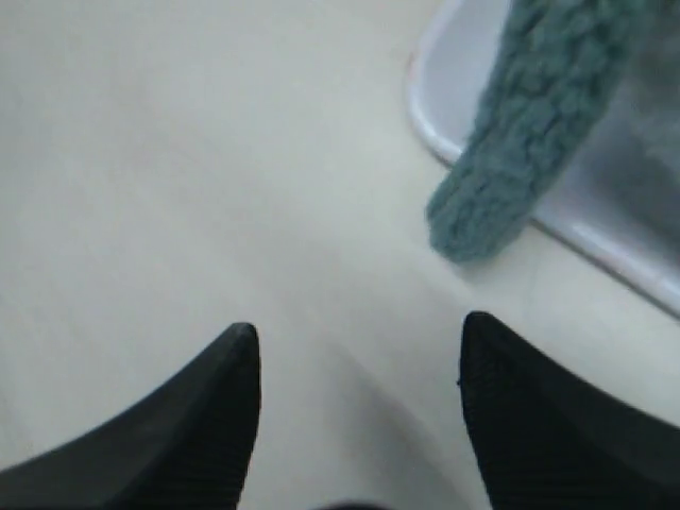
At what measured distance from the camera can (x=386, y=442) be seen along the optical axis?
0.179 metres

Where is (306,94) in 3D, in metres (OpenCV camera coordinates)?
(-0.013, -0.057, 0.215)

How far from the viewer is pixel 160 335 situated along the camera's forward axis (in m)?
0.224

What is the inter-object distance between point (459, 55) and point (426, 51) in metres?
0.013

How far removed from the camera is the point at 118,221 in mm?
245

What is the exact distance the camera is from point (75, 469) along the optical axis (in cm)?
6.2

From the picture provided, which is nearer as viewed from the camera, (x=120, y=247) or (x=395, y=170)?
(x=395, y=170)

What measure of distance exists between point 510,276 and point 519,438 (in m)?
0.092

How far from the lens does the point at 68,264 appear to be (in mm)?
254

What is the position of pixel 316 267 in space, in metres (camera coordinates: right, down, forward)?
(-0.009, 0.013, 0.200)

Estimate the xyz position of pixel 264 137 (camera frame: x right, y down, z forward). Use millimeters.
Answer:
(-31, -41, 220)

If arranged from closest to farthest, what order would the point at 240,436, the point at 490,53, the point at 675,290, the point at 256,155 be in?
the point at 240,436 < the point at 675,290 < the point at 490,53 < the point at 256,155

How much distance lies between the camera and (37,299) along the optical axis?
0.258 metres

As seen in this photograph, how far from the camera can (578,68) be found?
0.340 feet

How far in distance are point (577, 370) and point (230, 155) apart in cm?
15.5

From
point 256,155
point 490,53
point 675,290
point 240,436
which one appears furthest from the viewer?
point 256,155

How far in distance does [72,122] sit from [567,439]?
0.274 meters

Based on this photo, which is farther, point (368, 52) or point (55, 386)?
point (55, 386)

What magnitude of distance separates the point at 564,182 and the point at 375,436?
0.105 m

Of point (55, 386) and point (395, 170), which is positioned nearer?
point (395, 170)

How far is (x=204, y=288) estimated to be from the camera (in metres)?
0.219

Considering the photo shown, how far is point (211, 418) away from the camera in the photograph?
86mm

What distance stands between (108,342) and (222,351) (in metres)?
0.159
